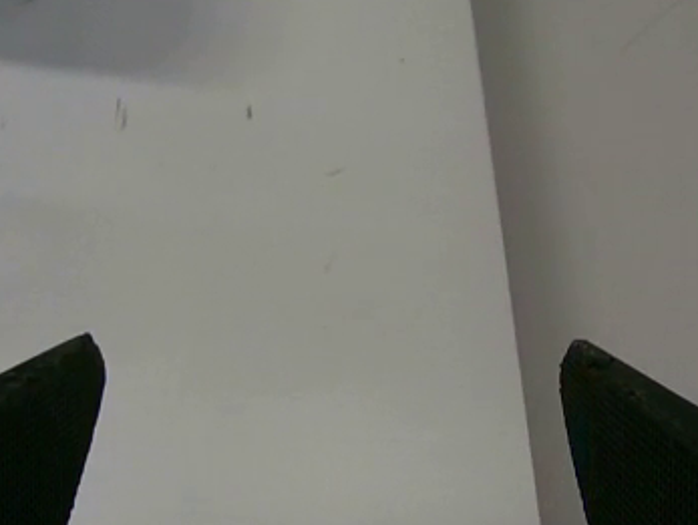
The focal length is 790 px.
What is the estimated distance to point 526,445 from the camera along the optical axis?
439 mm

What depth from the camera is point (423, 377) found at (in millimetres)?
425

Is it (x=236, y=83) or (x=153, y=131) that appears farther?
(x=236, y=83)

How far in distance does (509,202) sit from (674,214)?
118 millimetres

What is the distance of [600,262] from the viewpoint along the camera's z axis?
1.485 feet

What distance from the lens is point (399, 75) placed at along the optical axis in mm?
487

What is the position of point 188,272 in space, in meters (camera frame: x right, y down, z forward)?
(-0.078, 0.005, 0.387)

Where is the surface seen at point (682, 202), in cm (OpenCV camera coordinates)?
(17.1, -3.1, 40.1)

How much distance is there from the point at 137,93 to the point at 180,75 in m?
0.027

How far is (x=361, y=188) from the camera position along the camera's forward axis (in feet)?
1.468

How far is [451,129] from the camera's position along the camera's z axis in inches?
19.34

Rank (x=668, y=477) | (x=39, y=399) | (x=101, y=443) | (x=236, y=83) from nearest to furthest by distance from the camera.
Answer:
(x=668, y=477) < (x=39, y=399) < (x=101, y=443) < (x=236, y=83)

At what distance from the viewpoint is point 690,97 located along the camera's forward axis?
0.401 m

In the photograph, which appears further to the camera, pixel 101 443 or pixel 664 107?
pixel 664 107

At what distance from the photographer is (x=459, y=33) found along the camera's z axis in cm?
52.2

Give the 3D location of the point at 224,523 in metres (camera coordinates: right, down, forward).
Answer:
(-0.056, 0.118, 0.357)

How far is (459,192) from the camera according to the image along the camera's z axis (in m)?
0.478

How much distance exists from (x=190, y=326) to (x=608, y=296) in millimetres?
232

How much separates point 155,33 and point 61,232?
126 millimetres

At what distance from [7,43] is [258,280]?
16.8 cm

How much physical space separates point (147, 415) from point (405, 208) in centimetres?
18.7

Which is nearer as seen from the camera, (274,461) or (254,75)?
(274,461)

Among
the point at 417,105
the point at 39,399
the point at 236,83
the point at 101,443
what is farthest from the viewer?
the point at 417,105
